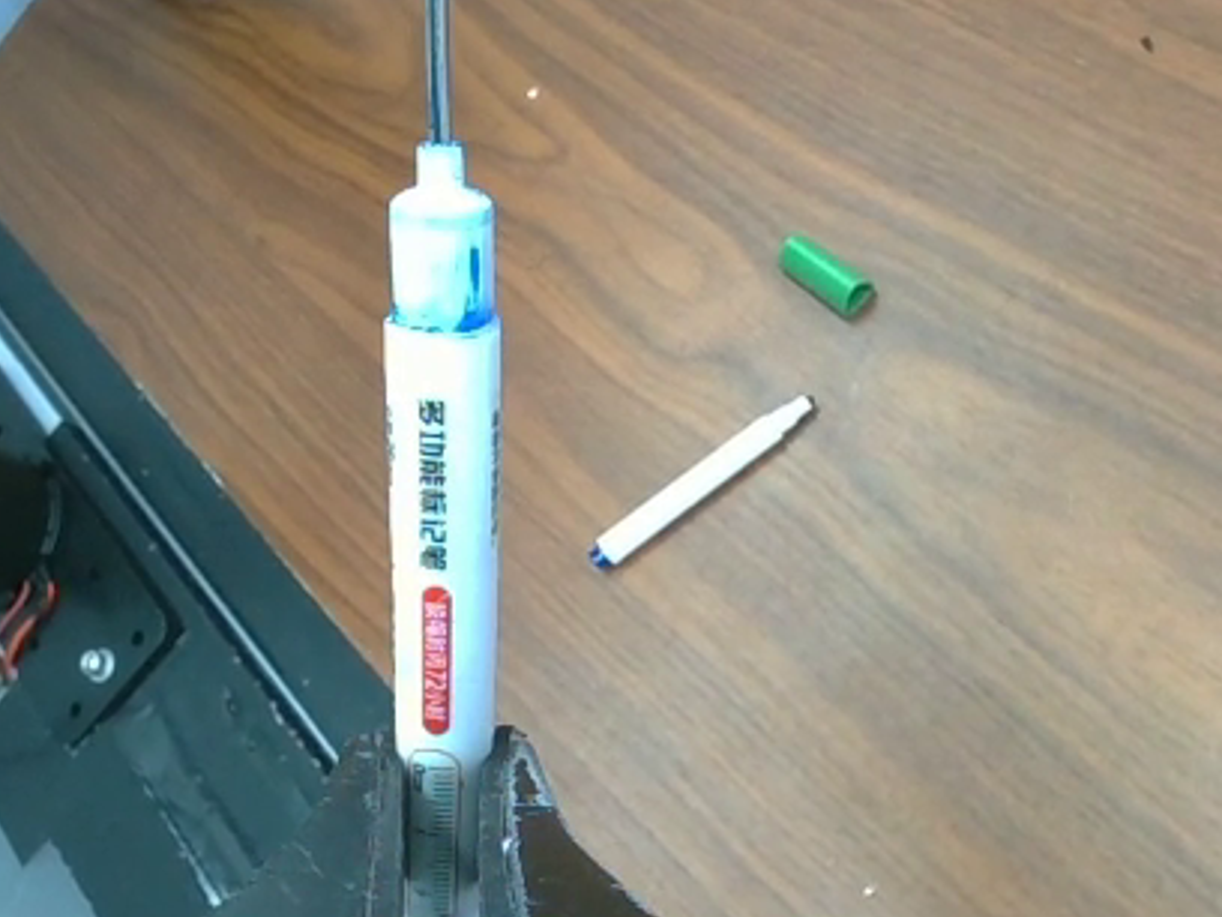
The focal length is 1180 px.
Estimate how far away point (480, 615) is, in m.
0.126
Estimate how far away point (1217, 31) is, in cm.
33.8
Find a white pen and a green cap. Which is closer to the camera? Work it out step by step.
White pen: pixel (441, 483), depth ~ 11.7 cm
Green cap: pixel (828, 277), depth ~ 36.6 cm
Compare the depths: 11.7 < 36.6
Closer to the camera: white pen
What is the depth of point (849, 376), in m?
0.366
